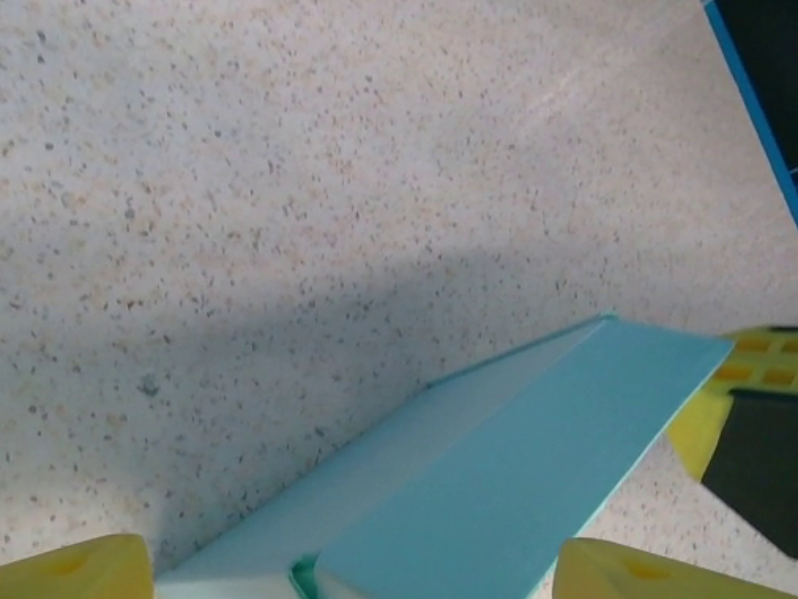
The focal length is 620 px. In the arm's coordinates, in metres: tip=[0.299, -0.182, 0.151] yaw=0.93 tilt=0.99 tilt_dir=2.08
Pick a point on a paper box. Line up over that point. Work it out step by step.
Paper box: at (377, 579)
Going straight down, the gripper lands at: (133, 584)
Error right in the picture ≈ 0.022 m
Error up in the picture ≈ 0.000 m
Picture right, in the arm's axes = (cos(yaw), sin(yaw)) = (cos(0.93), sin(0.93)) = (0.598, 0.802)
Picture up, in the arm's axes = (-sin(yaw), cos(yaw)) = (-0.802, 0.598)
Move = error right · picture right + error up · picture up = 0.022 · (0.598, 0.802) + 0.000 · (-0.802, 0.598) = (0.013, 0.018) m
Target = tip + move = (0.299, -0.182) + (0.013, 0.018) = (0.312, -0.164) m
Distance to move = √(0.013² + 0.018²) = 0.022 m
Lined up to begin with (within 0.02 m)? 0.022 ≥ 0.02, so no
